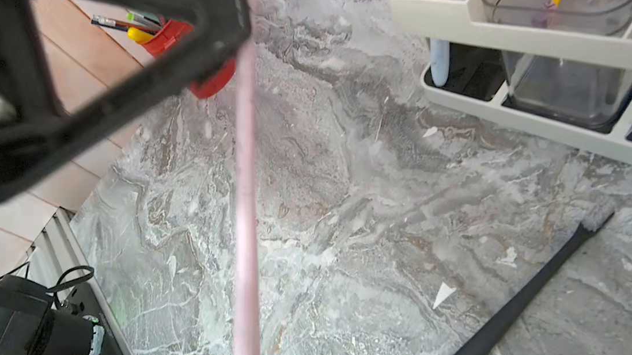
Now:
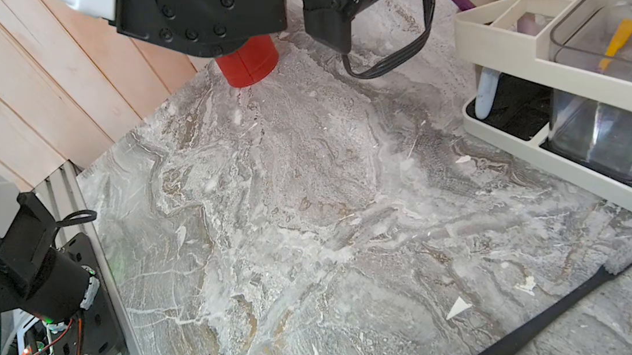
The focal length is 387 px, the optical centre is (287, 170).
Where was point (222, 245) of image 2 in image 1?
[211, 268]
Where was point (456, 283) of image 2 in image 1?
[438, 268]
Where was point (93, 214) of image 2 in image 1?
[85, 268]
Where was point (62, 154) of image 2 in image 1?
[52, 203]
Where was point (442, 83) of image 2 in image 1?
[399, 51]
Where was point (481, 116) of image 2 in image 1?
[440, 83]
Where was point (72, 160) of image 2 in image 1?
[63, 206]
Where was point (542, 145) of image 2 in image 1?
[504, 103]
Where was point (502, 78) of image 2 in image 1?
[450, 42]
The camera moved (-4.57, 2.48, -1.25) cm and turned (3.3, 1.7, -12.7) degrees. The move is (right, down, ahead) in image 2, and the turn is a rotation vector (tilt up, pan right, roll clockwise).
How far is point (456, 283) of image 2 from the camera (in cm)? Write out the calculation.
Same point in image 1: (438, 268)
Lens distortion: small, but non-square pixels can throw off triangulation
Depth ~ 29.6 cm
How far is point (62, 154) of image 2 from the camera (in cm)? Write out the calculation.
Same point in image 1: (52, 203)
Lens distortion: small
Corrected for the turn = (52, 203) rotated by (-3.3, -1.7, 12.7) degrees = (31, 171)
Shift in x = 31 - 62 = -31 px
Pixels from centre = 31 - 287 = -256 px
Depth = (focal length * move right - pixels from centre * move ahead) / shift = (387 * (-4.57) - (-256) * (-1.25)) / (-31) = (-1768.59 - 320) / (-31) = -2088.59 / (-31) = 67.4 cm
